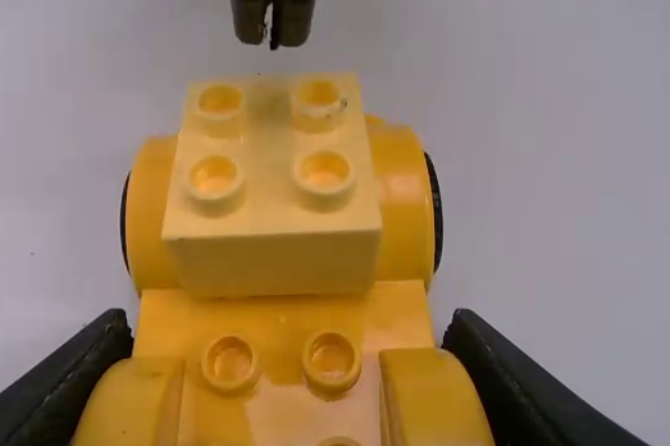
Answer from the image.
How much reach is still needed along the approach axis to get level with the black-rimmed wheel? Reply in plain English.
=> The fingertips would draw level with the black-rimmed wheel after a forward move of 0.5 centimeters.
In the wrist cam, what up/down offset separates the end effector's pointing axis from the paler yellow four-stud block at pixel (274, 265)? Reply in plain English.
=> The up/down offset of the paler yellow four-stud block from the tool axis, in the gripper's frame, is 2.3 centimeters up.
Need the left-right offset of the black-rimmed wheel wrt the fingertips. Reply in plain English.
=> The lateral move that lines the hand up with the black-rimmed wheel is 2.6 centimeters to the right.
